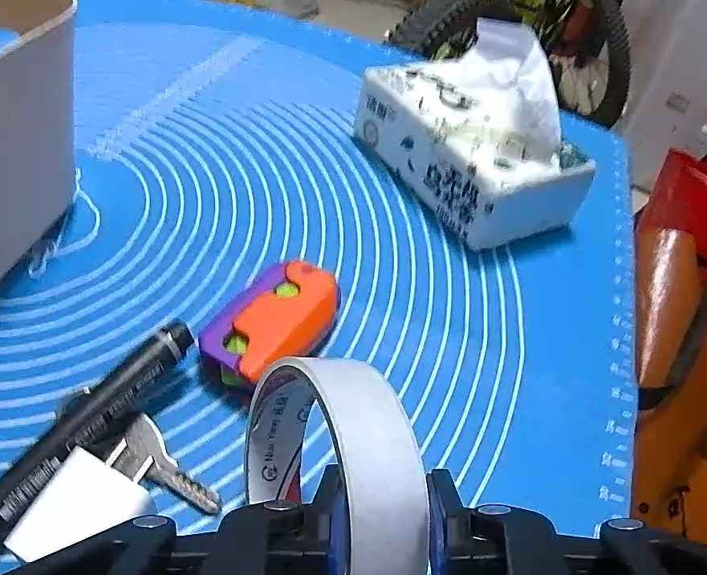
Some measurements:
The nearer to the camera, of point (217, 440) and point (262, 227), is point (217, 440).
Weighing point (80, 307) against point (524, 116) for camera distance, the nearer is point (80, 307).
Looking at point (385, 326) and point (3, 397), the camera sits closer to point (3, 397).
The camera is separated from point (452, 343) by 292 mm.
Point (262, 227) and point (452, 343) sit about 122 mm from each other.
